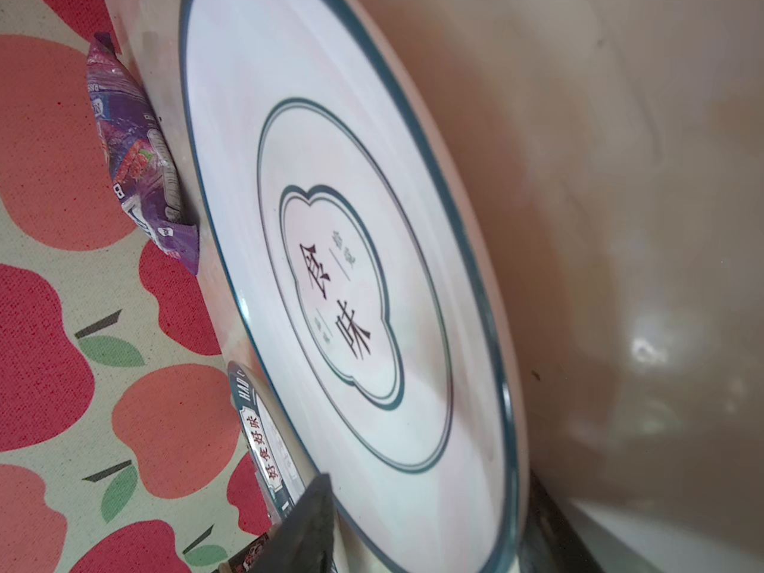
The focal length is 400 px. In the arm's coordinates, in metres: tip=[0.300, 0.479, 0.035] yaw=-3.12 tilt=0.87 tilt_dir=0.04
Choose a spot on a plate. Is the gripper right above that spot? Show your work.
Plate: pixel (342, 221)
Where the gripper would land: (449, 474)
Offset right in the picture ≈ -0.046 m
Offset up in the picture ≈ 0.050 m
Picture right, in the arm's axes = (cos(yaw), sin(yaw)) = (cos(-3.12), sin(-3.12)) = (-1.000, -0.022)
Picture up, in the arm's axes = (-sin(yaw), cos(yaw)) = (0.022, -1.000)
Move = offset right · picture right + offset up · picture up = -0.046 · (-1.000, -0.022) + 0.050 · (0.022, -1.000) = (0.047, -0.049) m
Target = tip + move = (0.300, 0.479) + (0.047, -0.049) = (0.347, 0.430) m
Distance to move = √(0.047² + (-0.049)²) = 0.068 m
Lined up (within 0.02 m)? 0.068 ≥ 0.02, so no
